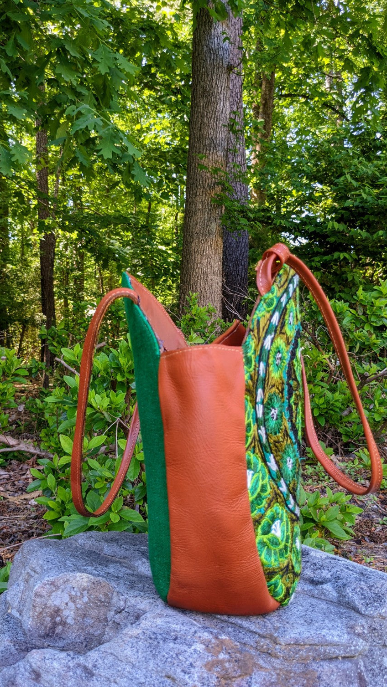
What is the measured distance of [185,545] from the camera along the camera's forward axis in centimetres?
106

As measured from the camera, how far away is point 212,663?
3.33ft

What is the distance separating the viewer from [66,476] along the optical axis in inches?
82.8

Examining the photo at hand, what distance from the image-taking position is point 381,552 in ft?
7.53

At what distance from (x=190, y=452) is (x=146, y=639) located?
0.47 m

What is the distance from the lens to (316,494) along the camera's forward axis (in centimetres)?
205

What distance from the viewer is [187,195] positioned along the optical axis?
4793mm

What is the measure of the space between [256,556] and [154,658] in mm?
318

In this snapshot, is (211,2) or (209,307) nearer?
(209,307)

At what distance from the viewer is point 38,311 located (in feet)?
42.3

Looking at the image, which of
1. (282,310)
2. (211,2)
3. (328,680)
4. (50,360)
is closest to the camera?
(328,680)

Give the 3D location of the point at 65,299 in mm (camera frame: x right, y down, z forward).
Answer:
(-3626, -1263, 12838)

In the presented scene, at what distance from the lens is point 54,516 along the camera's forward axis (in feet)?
6.13

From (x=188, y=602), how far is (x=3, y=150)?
2897 millimetres

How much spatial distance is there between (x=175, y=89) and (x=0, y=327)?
816 centimetres

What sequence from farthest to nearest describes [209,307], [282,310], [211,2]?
[211,2] → [209,307] → [282,310]

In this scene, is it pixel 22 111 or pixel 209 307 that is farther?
pixel 209 307

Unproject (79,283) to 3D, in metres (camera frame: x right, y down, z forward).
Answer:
(-3.77, -1.99, 15.00)

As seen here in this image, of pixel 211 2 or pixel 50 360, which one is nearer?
pixel 211 2

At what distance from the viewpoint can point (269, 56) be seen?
565 centimetres

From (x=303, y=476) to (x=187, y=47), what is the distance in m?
5.96

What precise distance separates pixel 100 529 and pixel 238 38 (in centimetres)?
541

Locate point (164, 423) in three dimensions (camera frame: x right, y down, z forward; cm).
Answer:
(-7, 19, 105)
